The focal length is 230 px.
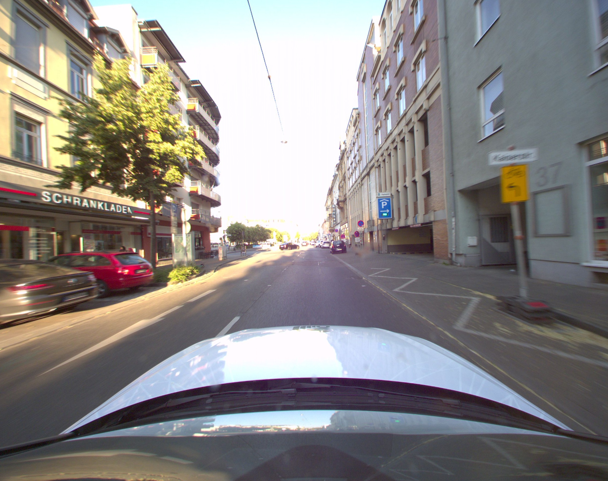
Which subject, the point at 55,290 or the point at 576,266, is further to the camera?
the point at 576,266

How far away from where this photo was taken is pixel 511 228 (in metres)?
9.41

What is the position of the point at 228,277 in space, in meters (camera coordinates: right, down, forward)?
(-3.74, 1.79, 10.69)

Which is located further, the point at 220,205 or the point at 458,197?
the point at 220,205

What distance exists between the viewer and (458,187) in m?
9.54

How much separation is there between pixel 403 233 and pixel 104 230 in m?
23.8

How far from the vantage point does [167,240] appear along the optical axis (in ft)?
65.7

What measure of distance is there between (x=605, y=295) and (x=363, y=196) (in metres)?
23.4

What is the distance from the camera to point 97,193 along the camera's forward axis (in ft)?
44.3

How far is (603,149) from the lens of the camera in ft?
17.5

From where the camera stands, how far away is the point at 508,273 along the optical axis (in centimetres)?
739

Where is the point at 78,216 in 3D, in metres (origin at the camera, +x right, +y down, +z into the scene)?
(-11.30, -1.09, 11.20)

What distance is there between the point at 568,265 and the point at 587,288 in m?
0.70

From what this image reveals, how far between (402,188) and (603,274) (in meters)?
11.5

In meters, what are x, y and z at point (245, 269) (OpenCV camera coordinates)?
(-3.83, 1.83, 13.94)

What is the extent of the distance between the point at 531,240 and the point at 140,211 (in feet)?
64.0

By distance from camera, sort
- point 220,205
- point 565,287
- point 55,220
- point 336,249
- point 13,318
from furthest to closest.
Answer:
point 220,205, point 336,249, point 55,220, point 565,287, point 13,318

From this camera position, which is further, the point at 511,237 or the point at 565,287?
the point at 511,237

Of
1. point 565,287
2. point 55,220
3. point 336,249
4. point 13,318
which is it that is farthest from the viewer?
point 336,249

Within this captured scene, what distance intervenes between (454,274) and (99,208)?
55.9ft

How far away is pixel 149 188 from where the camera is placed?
10.9 meters

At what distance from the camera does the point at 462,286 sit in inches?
254

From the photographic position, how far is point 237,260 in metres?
23.6
